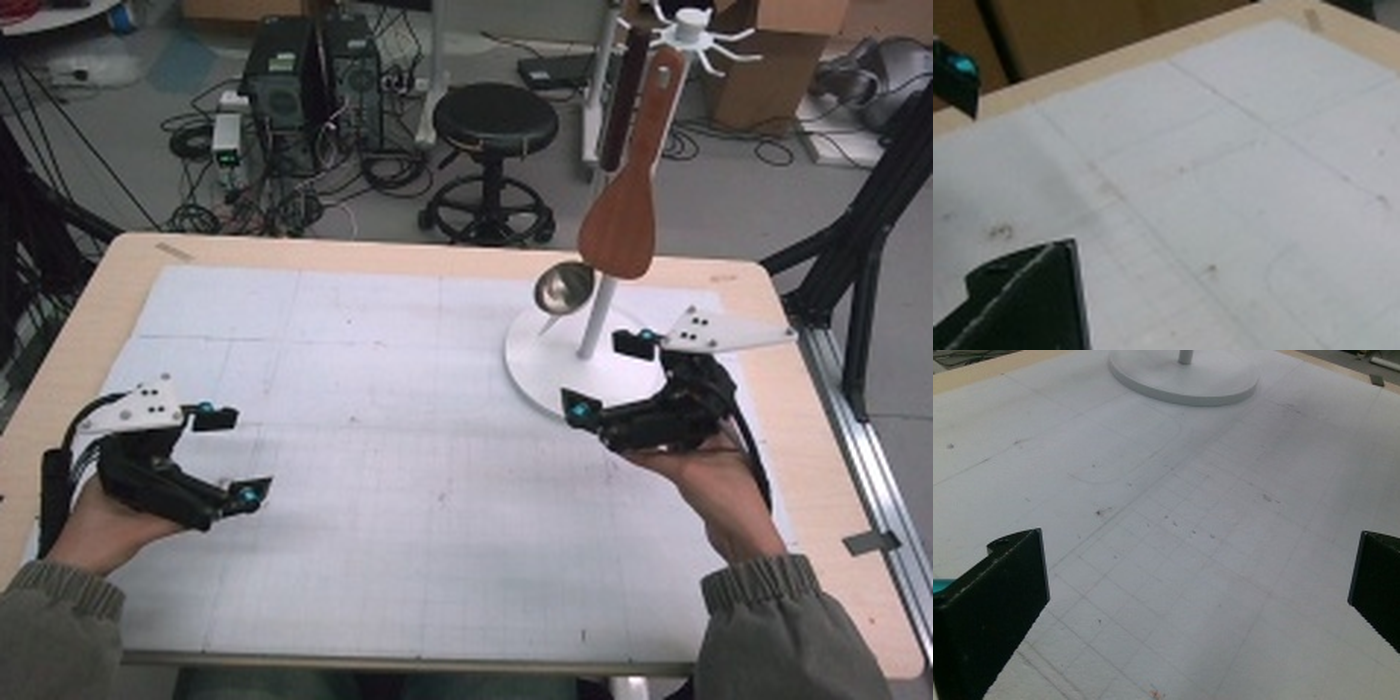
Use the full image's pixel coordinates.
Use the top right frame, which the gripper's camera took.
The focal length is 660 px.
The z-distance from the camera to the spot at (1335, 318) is 33.2 centimeters.
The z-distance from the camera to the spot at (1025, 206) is 49.5 centimeters.
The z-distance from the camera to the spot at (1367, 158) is 45.0 centimeters.
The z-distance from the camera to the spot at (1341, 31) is 69.0 centimeters.
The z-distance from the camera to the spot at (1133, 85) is 62.5 centimeters.
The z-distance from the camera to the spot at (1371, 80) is 54.6 centimeters.
